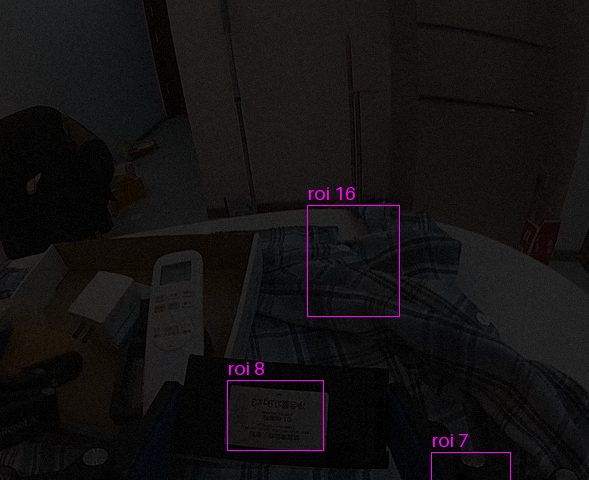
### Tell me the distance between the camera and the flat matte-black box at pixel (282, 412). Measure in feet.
0.3 feet

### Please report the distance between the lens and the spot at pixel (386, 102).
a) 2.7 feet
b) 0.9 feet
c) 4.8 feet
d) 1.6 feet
c

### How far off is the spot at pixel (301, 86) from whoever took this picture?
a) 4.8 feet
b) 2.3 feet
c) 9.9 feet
a

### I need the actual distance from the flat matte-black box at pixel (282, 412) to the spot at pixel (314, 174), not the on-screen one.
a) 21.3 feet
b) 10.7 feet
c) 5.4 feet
c

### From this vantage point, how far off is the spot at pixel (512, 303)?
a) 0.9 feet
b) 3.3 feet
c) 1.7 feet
a

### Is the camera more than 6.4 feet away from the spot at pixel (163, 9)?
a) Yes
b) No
a

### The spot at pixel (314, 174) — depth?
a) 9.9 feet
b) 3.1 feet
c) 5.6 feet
c

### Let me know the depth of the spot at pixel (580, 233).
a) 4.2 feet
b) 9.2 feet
a

